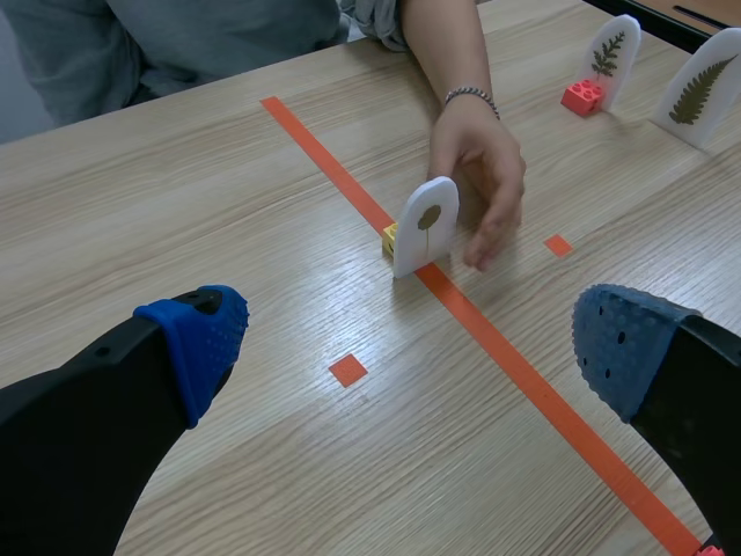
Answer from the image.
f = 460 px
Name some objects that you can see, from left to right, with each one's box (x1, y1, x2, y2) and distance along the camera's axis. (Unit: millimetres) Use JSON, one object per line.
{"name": "yellow toy brick", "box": [382, 224, 398, 257], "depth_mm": 360}
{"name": "white plant card", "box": [394, 177, 460, 278], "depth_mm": 332}
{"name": "red toy brick", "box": [562, 80, 604, 116], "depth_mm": 479}
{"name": "white plant card", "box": [575, 15, 641, 110], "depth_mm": 462}
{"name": "white plant card", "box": [652, 28, 741, 148], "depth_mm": 431}

